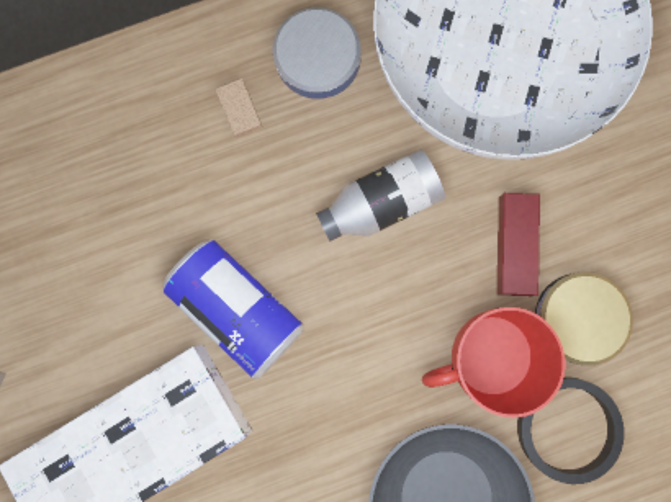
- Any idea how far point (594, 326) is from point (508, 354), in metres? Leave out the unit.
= 0.08
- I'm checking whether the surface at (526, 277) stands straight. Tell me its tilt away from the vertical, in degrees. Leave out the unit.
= 90
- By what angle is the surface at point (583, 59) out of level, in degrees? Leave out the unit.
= 43
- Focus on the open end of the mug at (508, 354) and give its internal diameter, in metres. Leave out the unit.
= 0.08
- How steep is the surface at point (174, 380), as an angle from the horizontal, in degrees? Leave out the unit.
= 0
